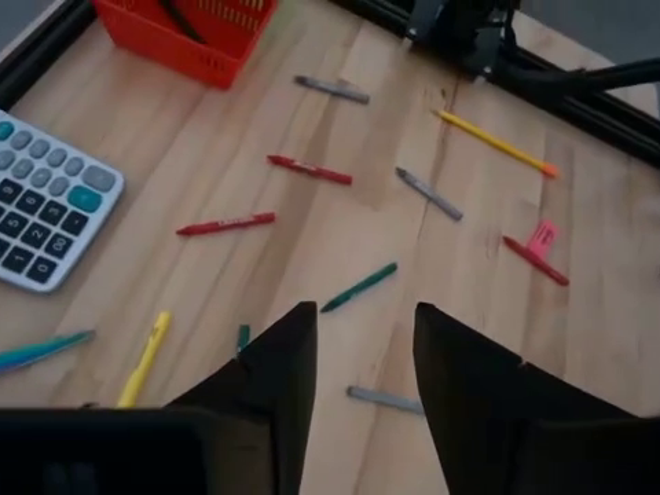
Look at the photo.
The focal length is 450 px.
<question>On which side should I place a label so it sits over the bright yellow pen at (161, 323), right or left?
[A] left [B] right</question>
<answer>[A] left</answer>
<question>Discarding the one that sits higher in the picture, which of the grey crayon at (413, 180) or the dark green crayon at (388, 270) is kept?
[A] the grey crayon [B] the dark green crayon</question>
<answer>[B] the dark green crayon</answer>
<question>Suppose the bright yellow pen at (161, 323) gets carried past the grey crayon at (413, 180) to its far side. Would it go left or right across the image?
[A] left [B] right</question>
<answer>[B] right</answer>
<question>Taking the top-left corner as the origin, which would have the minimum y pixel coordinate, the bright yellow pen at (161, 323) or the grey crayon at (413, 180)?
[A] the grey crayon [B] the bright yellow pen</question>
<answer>[A] the grey crayon</answer>
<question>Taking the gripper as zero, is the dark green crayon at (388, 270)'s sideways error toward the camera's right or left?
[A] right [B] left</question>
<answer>[A] right</answer>
